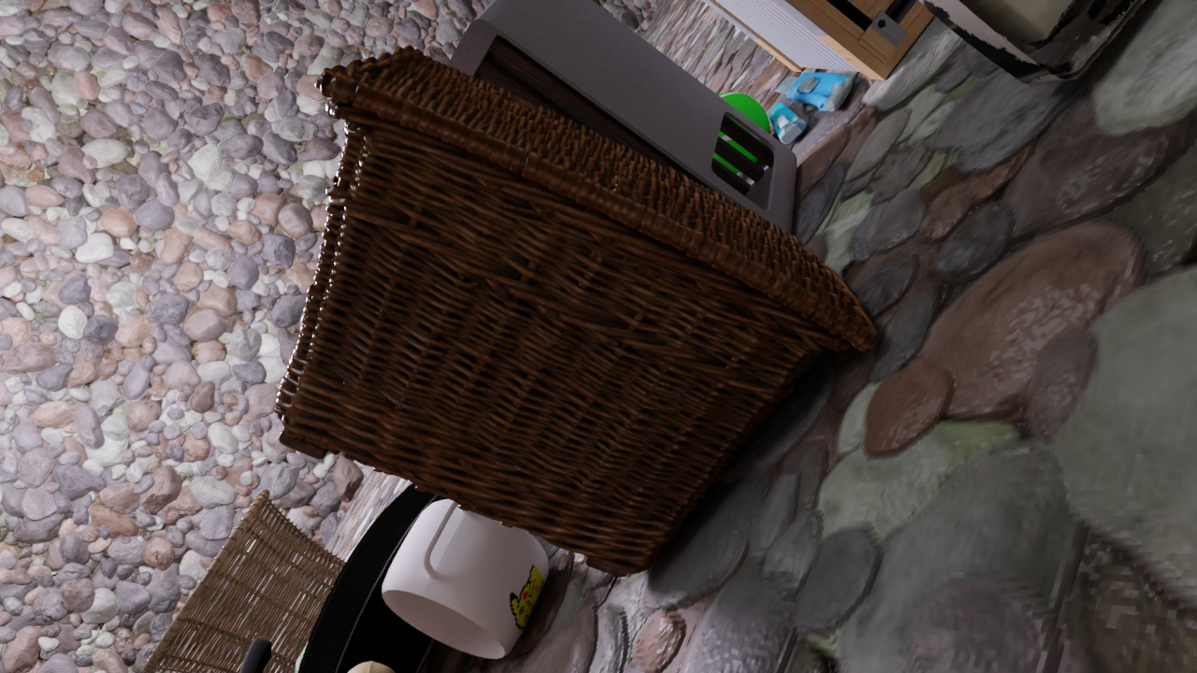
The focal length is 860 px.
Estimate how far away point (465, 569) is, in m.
0.51
